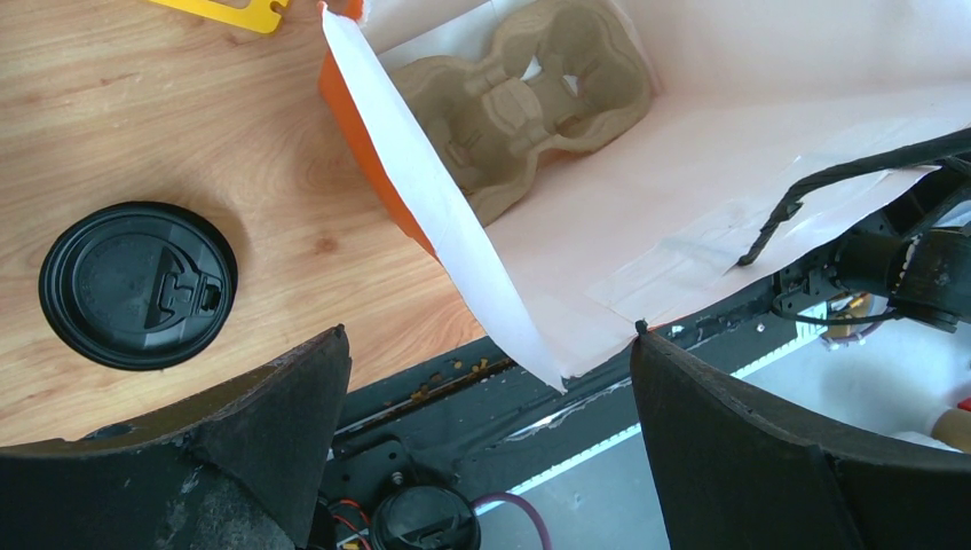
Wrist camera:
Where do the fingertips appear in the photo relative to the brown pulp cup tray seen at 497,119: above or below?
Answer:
In the photo, the fingertips are below the brown pulp cup tray seen at 497,119.
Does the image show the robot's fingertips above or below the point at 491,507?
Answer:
In the image, the robot's fingertips are above the point at 491,507.
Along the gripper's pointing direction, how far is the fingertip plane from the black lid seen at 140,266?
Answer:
Moving straight along its axis, the tool tip reaches the level of the black lid seen at 140,266 after 0.101 meters.
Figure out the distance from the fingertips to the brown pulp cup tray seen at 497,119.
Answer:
The distance from the fingertips to the brown pulp cup tray seen at 497,119 is 0.201 meters.
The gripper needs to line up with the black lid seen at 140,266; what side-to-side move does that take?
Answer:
The side-to-side move that centers the gripper on the black lid seen at 140,266 is 0.201 meters left.
